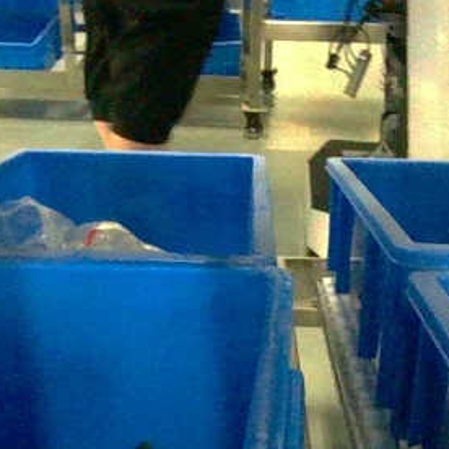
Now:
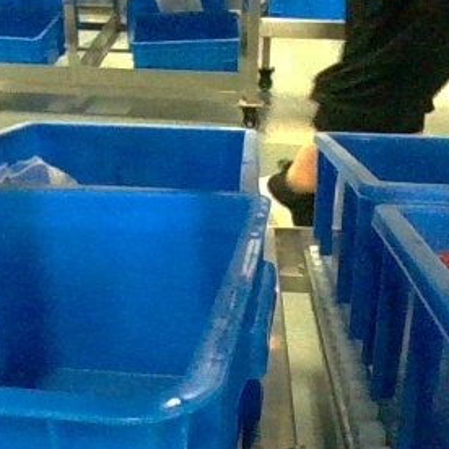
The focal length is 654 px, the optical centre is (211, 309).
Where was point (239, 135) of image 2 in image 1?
[247, 162]
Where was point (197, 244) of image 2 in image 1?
[209, 322]
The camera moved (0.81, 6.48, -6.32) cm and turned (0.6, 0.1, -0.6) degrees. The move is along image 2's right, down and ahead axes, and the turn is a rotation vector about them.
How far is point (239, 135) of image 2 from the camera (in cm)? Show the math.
Same point in image 1: (247, 162)
Lens distortion: small
With the camera's turn undone = (247, 162) rotated by (-0.6, -0.1, 0.6) degrees = (247, 170)
Disparity in y = 170 - 135 = 35 px
Pixels from centre = 170 - 309 = -139 px
Depth = (focal length · move down - pixels from centre · move ahead) / disparity = (654 · 6.48 - (-139) · (-6.32)) / 35 = (4237.92 - 878.48) / 35 = 3359.44 / 35 = 96.0 cm
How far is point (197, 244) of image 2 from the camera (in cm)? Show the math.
Same point in image 1: (209, 322)
Lens distortion: small
With the camera's turn undone = (209, 322) rotated by (-0.6, -0.1, 0.6) degrees = (208, 329)
Disparity in y = 329 - 244 = 85 px
Pixels from centre = 329 - 309 = 20 px
Depth = (focal length · move down - pixels from centre · move ahead) / disparity = (654 · 6.48 - 20 · (-6.32)) / 85 = (4237.92 - (-126.4)) / 85 = 4364.32 / 85 = 51.3 cm
